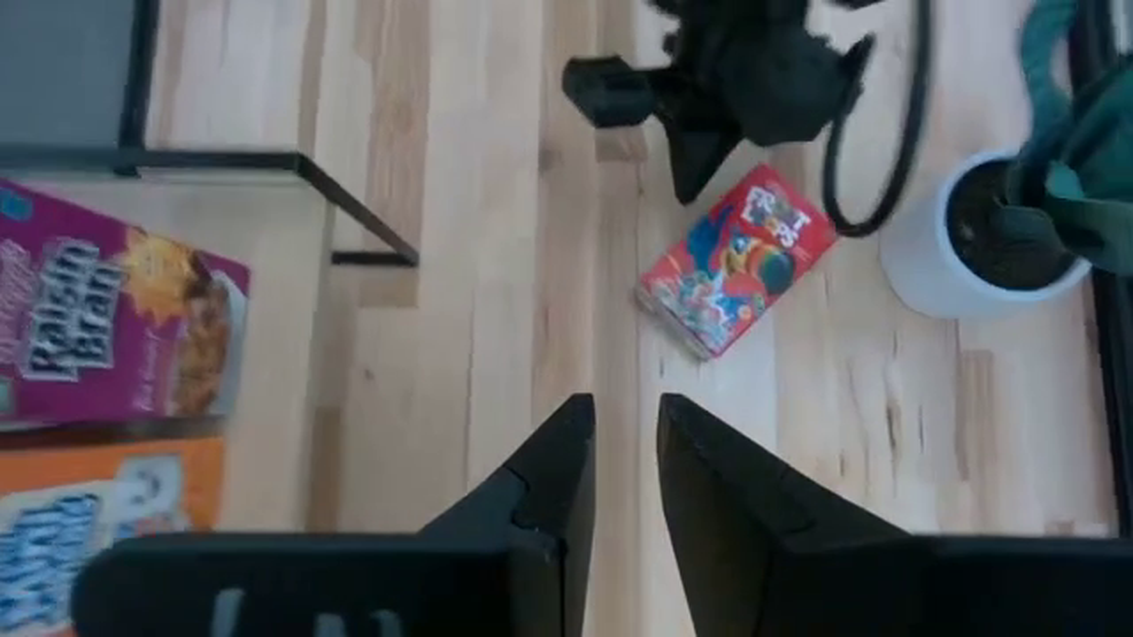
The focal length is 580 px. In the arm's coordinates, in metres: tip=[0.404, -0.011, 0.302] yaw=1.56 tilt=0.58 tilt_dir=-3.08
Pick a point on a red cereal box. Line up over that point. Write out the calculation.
Red cereal box: at (756, 241)
Where the gripper would land: (609, 438)
Error right in the image ≈ 0.101 m
Error up in the image ≈ 0.130 m
Image right, in the arm's axes = (cos(yaw), sin(yaw)) = (cos(1.56), sin(1.56)) = (0.011, 1.000)
Image up, in the arm's axes = (-sin(yaw), cos(yaw)) = (-1.000, 0.011)
Move = error right × image right + error up × image up = 0.101 × (0.011, 1.000) + 0.130 × (-1.000, 0.011) = (-0.129, 0.102) m
New position = tip + move = (0.404, -0.011) + (-0.129, 0.102) = (0.275, 0.091) m
Length of the move = √((-0.129)² + 0.102²) = 0.164 m
Already lined up (within 0.02 m)? 0.164 ≥ 0.02, so no
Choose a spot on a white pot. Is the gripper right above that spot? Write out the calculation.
White pot: at (933, 282)
Where the gripper would land: (609, 438)
Error right in the image ≈ 0.212 m
Error up in the image ≈ 0.098 m
Image right, in the arm's axes = (cos(yaw), sin(yaw)) = (cos(1.56), sin(1.56)) = (0.011, 1.000)
Image up, in the arm's axes = (-sin(yaw), cos(yaw)) = (-1.000, 0.011)
Move = error right × image right + error up × image up = 0.212 × (0.011, 1.000) + 0.098 × (-1.000, 0.011) = (-0.096, 0.213) m
New position = tip + move = (0.404, -0.011) + (-0.096, 0.213) = (0.308, 0.202) m
Length of the move = √((-0.096)² + 0.213²) = 0.234 m
Lined up (within 0.02 m)? 0.234 ≥ 0.02, so no
